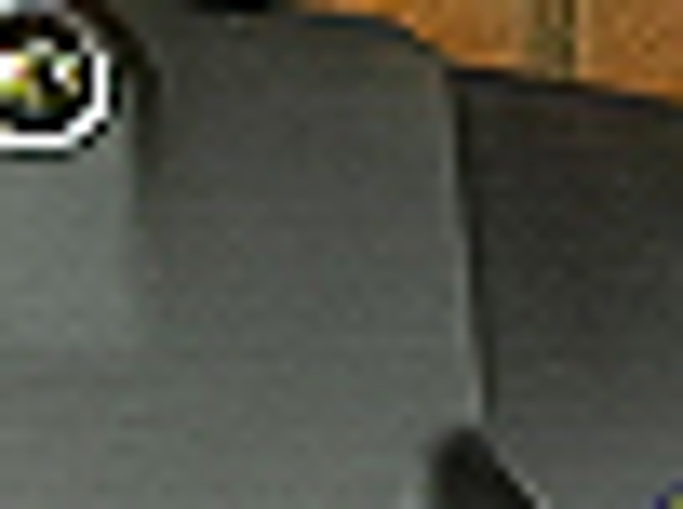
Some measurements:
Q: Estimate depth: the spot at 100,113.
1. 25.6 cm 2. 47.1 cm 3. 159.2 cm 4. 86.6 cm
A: 2. 47.1 cm
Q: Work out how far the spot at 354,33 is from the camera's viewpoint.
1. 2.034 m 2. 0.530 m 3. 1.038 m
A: 2. 0.530 m
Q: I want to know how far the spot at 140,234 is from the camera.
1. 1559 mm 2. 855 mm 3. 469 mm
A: 3. 469 mm
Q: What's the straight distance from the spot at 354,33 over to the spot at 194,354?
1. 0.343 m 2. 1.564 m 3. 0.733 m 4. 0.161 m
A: 4. 0.161 m
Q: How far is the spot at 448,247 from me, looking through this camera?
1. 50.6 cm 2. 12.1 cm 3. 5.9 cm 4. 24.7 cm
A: 1. 50.6 cm
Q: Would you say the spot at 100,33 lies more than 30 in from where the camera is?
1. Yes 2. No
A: 2. No
